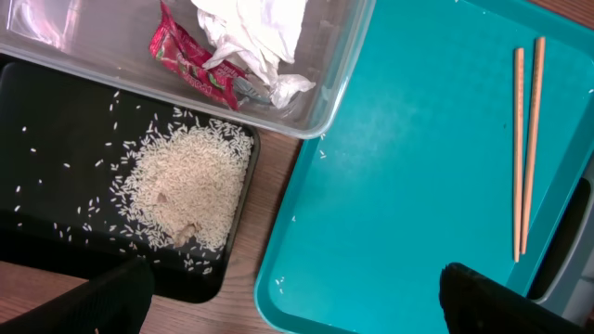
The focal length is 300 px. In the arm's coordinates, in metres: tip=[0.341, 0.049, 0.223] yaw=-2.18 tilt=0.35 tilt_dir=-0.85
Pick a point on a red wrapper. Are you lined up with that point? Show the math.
Red wrapper: at (176, 50)
Where the gripper would land: (279, 175)
Gap right in the picture ≈ -0.088 m
Gap up in the picture ≈ 0.113 m
Picture right, in the arm's axes = (cos(yaw), sin(yaw)) = (cos(-2.18), sin(-2.18)) = (-0.572, -0.820)
Picture up, in the arm's axes = (-sin(yaw), cos(yaw)) = (0.820, -0.572)
Move = gap right × picture right + gap up × picture up = -0.088 × (-0.572, -0.820) + 0.113 × (0.820, -0.572) = (0.143, 0.008) m
Goal = tip + move = (0.341, 0.049) + (0.143, 0.008) = (0.484, 0.057) m
Distance to move = √(0.143² + 0.008²) = 0.143 m
Lined up (within 0.02 m)? 0.143 ≥ 0.02, so no
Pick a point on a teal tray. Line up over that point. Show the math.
Teal tray: at (396, 205)
Where the gripper would land: (279, 175)
Gap right in the picture ≈ 0.130 m
Gap up in the picture ≈ -0.035 m
Picture right, in the arm's axes = (cos(yaw), sin(yaw)) = (cos(-2.18), sin(-2.18)) = (-0.572, -0.820)
Picture up, in the arm's axes = (-sin(yaw), cos(yaw)) = (0.820, -0.572)
Move = gap right × picture right + gap up × picture up = 0.130 × (-0.572, -0.820) + (-0.035) × (0.820, -0.572) = (-0.103, -0.087) m
Goal = tip + move = (0.341, 0.049) + (-0.103, -0.087) = (0.238, -0.038) m
Distance to move = √((-0.103)² + (-0.087)²) = 0.135 m
Lined up before the move (within 0.02 m)? 0.135 ≥ 0.02, so no
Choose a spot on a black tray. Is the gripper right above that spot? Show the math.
Black tray: at (57, 103)
Where the gripper would land: (279, 175)
Gap right in the picture ≈ -0.219 m
Gap up in the picture ≈ 0.073 m
Picture right, in the arm's axes = (cos(yaw), sin(yaw)) = (cos(-2.18), sin(-2.18)) = (-0.572, -0.820)
Picture up, in the arm's axes = (-sin(yaw), cos(yaw)) = (0.820, -0.572)
Move = gap right × picture right + gap up × picture up = -0.219 × (-0.572, -0.820) + 0.073 × (0.820, -0.572) = (0.185, 0.138) m
Goal = tip + move = (0.341, 0.049) + (0.185, 0.138) = (0.526, 0.187) m
Distance to move = √(0.185² + 0.138²) = 0.231 m
Lined up (within 0.02 m)? 0.231 ≥ 0.02, so no
